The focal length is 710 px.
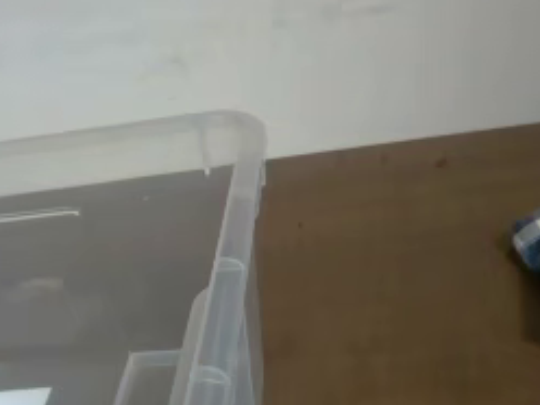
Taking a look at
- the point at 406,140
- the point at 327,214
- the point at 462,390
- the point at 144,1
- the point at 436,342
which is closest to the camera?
the point at 462,390

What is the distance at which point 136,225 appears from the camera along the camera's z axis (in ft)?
1.195

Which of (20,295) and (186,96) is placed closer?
(20,295)

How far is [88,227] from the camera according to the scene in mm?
368

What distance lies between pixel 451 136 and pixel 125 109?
0.280 m

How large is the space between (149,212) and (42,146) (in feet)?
0.208

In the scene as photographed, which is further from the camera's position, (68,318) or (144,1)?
(144,1)

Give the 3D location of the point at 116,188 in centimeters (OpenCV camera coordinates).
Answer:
(-7.9, -0.7, 35.7)

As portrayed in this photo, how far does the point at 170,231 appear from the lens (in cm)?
36.4

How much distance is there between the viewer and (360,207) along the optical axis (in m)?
0.525

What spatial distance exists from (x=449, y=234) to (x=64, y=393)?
0.869ft

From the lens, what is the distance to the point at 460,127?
625mm

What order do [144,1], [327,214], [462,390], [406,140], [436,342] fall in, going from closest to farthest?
[462,390] → [436,342] → [327,214] → [144,1] → [406,140]

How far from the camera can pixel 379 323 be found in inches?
15.80

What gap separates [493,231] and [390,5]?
8.19 inches

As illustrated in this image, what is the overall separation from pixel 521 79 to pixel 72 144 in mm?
401

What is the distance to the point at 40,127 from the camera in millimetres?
621

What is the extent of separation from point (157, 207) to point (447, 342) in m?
0.167

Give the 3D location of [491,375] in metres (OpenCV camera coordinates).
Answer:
(0.107, 0.085, 0.353)

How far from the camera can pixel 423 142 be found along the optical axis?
0.613m

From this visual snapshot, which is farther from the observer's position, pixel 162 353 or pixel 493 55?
pixel 493 55

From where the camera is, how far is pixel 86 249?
374 millimetres

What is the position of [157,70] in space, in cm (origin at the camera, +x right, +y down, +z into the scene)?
(-9.6, -11.1, 59.9)
